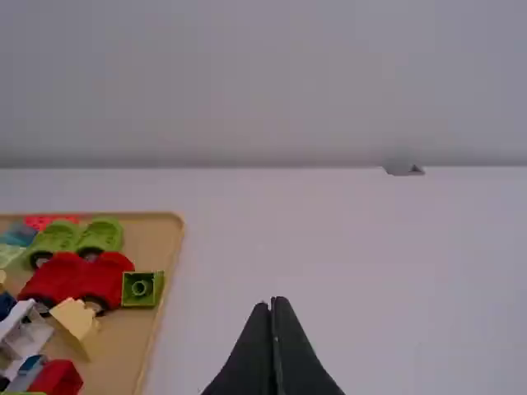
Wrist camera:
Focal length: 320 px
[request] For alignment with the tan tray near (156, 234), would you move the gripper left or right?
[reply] That's left.
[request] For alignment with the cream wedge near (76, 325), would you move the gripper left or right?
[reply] That's left.
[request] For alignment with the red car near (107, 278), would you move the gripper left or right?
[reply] That's left.
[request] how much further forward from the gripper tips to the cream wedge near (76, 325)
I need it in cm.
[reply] Approx. 12.0 cm.
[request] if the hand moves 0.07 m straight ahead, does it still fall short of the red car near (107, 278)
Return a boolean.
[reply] True
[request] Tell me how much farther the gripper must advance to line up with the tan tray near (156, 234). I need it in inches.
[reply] Close to 10.8 in.
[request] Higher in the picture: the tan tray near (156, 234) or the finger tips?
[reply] The tan tray near (156, 234) is higher in the picture.
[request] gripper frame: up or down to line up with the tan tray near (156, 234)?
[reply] It's down in the gripper's frame.
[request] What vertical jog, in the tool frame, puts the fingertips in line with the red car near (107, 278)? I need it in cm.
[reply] Move the gripper 13.2 cm down.
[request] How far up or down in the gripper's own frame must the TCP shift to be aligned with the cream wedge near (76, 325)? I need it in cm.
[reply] Shift 13.5 cm down.
